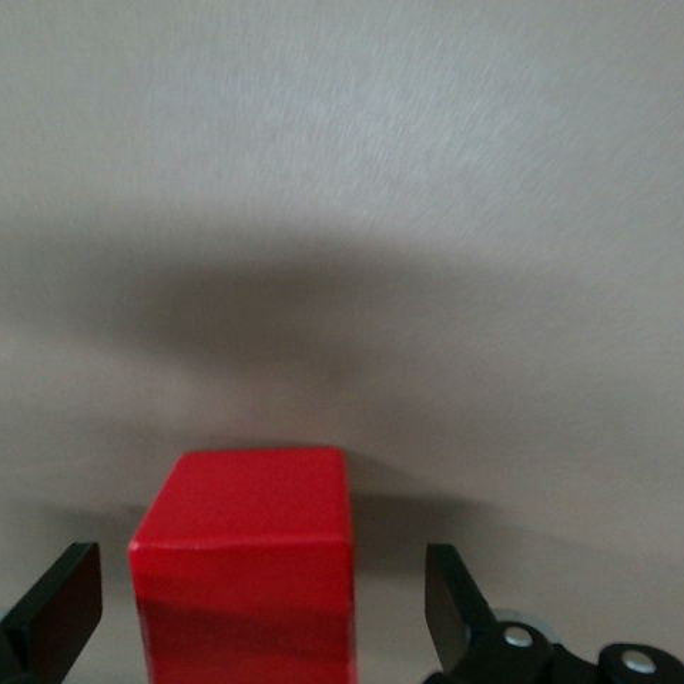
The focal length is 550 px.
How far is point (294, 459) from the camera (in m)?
0.151
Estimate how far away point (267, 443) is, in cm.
15.8
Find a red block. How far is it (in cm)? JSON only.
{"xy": [242, 542], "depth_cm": 11.7}
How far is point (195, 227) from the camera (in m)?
0.143
